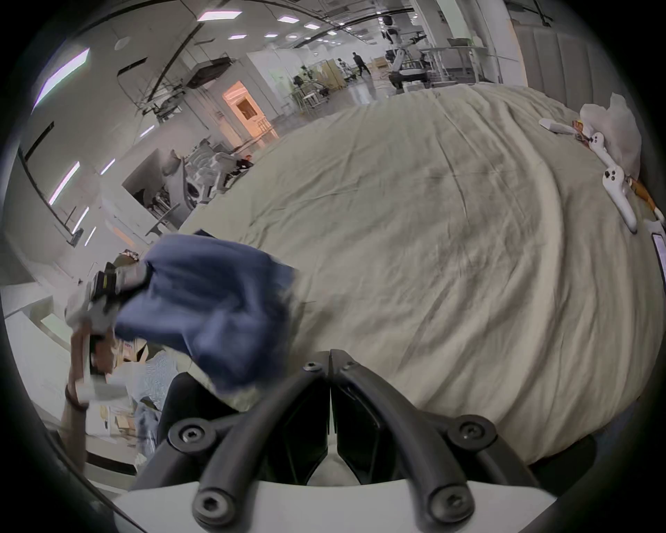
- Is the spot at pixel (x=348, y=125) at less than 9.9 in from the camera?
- no
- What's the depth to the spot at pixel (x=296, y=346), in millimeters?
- approx. 212 mm
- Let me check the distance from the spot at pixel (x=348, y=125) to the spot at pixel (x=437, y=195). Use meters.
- approx. 0.514 m
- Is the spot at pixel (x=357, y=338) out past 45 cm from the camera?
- no
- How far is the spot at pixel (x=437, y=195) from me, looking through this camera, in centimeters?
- approx. 24.0 cm
